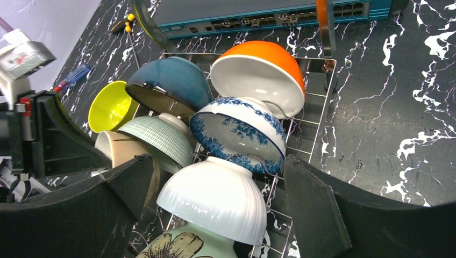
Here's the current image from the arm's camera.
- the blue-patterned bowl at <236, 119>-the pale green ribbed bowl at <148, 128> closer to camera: The blue-patterned bowl
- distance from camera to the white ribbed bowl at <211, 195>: 8.2 inches
